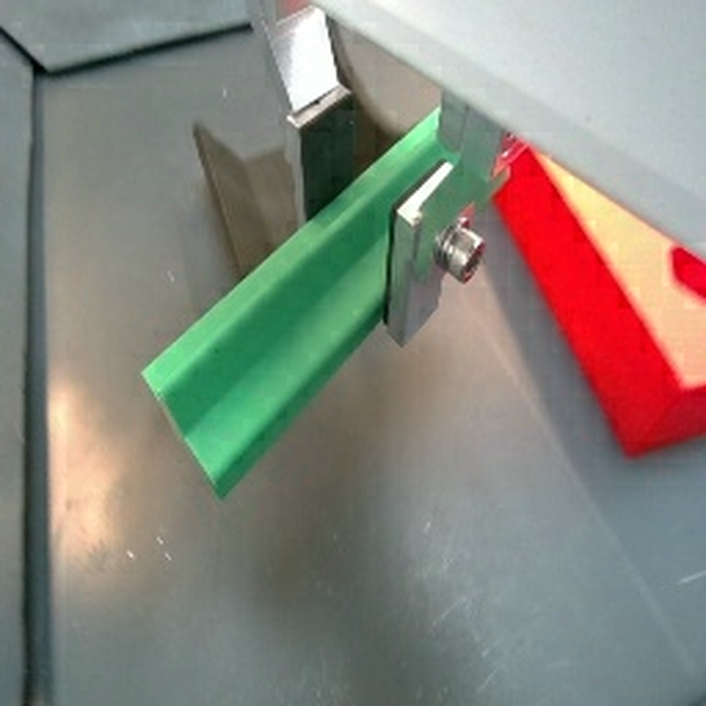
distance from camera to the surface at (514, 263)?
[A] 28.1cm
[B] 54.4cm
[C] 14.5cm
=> [A]
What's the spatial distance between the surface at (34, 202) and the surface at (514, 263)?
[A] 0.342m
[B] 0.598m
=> [A]
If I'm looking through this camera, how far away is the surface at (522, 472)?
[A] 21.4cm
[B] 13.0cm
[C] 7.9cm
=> [A]
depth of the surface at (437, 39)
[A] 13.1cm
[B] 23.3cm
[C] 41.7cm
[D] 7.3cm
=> [D]
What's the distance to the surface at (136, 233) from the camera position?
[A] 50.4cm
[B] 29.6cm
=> [B]
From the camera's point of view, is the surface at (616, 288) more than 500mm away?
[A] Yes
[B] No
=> [B]
